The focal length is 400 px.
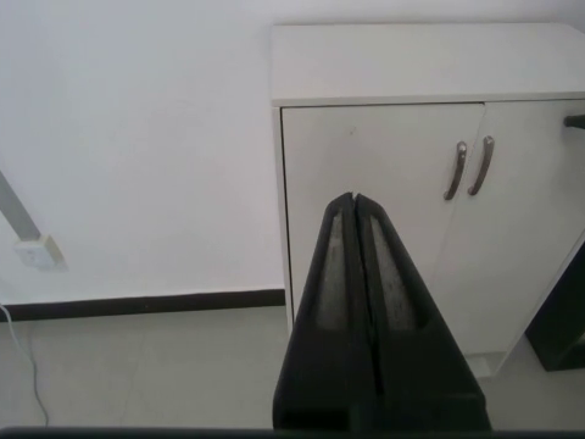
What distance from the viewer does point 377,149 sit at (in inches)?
18.44

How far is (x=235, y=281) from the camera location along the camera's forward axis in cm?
103.3

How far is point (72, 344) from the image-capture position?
104.5 cm

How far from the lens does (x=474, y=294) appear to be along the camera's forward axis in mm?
692

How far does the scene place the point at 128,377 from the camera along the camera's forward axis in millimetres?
980

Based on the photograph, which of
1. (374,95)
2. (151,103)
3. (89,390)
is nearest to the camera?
(374,95)

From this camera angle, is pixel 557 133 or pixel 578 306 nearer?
pixel 557 133

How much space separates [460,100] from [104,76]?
0.56 meters

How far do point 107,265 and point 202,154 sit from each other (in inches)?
15.62

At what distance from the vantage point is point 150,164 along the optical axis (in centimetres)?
79.0

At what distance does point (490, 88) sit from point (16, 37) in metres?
0.68

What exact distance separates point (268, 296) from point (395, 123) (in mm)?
723

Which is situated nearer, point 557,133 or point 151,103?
point 557,133

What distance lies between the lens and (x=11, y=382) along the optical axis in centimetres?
99.2

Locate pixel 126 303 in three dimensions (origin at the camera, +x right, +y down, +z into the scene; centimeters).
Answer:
(-42.4, 21.4, 105.7)

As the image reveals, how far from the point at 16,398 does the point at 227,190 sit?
70.0cm

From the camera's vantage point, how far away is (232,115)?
729 mm

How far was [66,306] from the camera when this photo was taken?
1.06 meters

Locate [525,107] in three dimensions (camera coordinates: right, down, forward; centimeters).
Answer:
(27.2, -13.0, 44.8)

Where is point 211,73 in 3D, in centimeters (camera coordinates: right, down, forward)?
(-13.3, -24.2, 68.1)

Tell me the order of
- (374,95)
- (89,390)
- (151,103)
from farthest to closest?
(89,390)
(151,103)
(374,95)

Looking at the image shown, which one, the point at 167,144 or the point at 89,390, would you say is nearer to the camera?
the point at 167,144

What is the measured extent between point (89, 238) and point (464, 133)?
800mm
